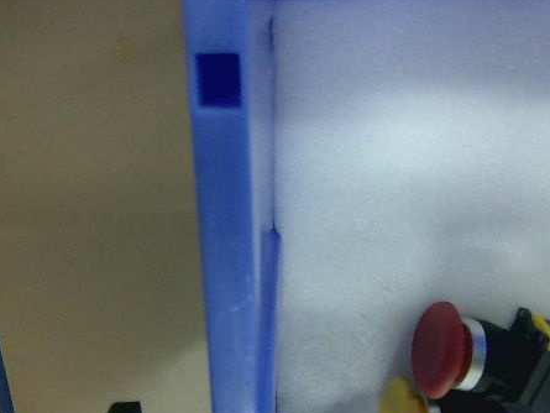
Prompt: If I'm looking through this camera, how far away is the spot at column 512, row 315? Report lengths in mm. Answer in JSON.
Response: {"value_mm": 242}

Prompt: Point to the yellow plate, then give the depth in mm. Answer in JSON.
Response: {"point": null, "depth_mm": null}

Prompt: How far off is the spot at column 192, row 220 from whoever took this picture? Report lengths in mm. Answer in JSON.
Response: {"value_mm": 265}

